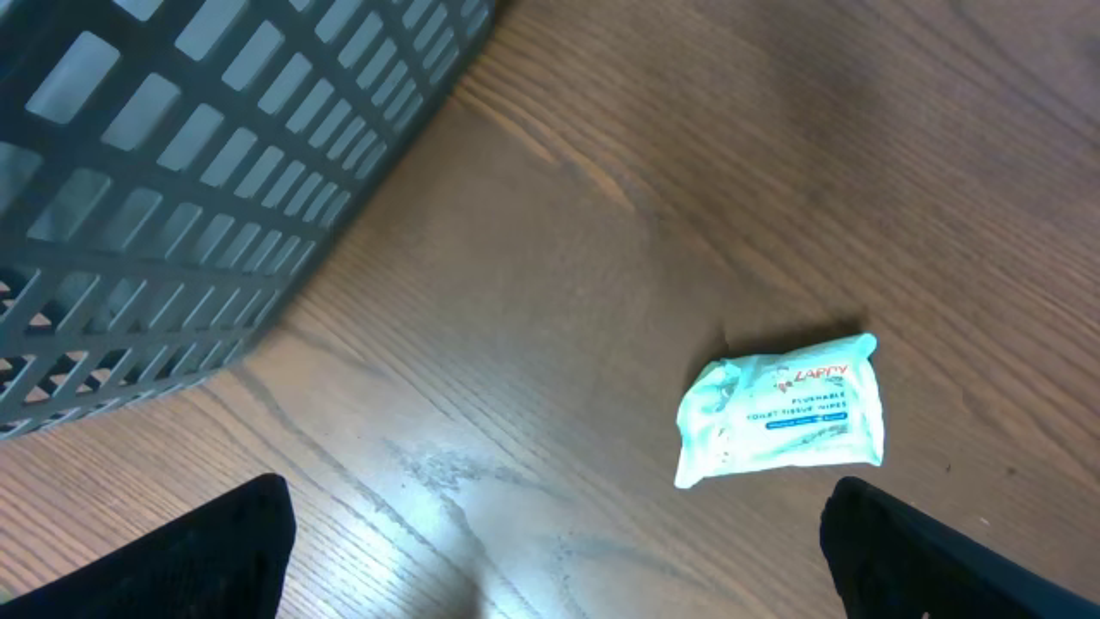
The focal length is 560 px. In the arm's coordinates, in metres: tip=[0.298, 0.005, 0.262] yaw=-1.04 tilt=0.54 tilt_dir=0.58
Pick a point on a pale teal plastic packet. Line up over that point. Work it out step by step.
Pale teal plastic packet: at (777, 410)
Going straight down, the gripper lands at: (563, 397)
Error right in the image ≈ 0.131 m
Error up in the image ≈ -0.005 m
Image right, in the arm's axes = (cos(yaw), sin(yaw)) = (cos(-1.04), sin(-1.04)) = (0.506, -0.862)
Image up, in the arm's axes = (-sin(yaw), cos(yaw)) = (0.862, 0.506)
Move = error right · image right + error up · image up = 0.131 · (0.506, -0.862) + (-0.005) · (0.862, 0.506) = (0.062, -0.115) m
Goal = tip + move = (0.298, 0.005) + (0.062, -0.115) = (0.360, -0.110) m
Distance to move = √(0.062² + (-0.115)²) = 0.131 m
Lined up to begin with (within 0.02 m)? 0.131 ≥ 0.02, so no
